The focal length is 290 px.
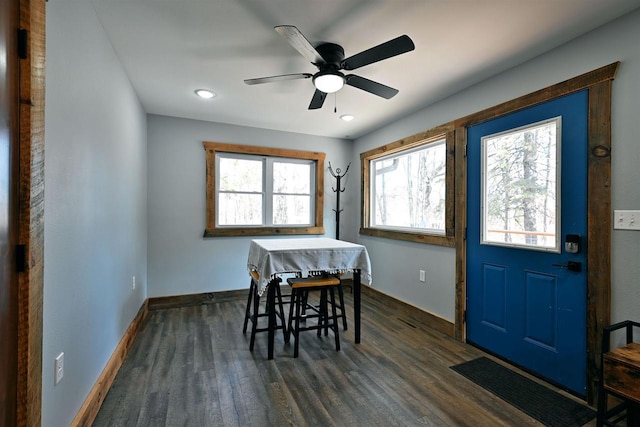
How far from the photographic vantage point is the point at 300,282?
2.63 metres

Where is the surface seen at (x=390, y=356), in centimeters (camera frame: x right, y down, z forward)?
(62, 127, 258)

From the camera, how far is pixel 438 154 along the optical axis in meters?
3.36

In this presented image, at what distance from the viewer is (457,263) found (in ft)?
9.69

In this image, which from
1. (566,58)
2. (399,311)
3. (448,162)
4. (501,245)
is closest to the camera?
(566,58)

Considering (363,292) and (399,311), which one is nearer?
(399,311)

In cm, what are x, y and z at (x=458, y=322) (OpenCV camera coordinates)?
(139, 109, 292)

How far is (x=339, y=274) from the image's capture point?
288cm

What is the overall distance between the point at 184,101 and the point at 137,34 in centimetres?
126

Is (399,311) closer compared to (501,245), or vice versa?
(501,245)

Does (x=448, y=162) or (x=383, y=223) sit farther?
(x=383, y=223)

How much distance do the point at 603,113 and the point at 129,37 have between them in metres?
3.27

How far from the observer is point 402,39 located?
1688 millimetres

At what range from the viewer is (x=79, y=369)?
5.24 feet

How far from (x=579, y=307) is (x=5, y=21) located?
3342 mm

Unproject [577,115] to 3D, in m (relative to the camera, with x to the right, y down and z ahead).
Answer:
(1.79, -0.68, 2.03)

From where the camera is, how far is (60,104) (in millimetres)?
1375

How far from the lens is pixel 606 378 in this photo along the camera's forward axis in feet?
5.21

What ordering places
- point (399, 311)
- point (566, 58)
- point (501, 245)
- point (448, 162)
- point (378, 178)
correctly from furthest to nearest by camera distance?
point (378, 178), point (399, 311), point (448, 162), point (501, 245), point (566, 58)

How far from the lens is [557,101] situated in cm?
214

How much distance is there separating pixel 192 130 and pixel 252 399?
3.35 metres

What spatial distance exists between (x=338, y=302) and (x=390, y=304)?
715 millimetres

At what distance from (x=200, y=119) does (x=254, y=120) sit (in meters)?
0.73
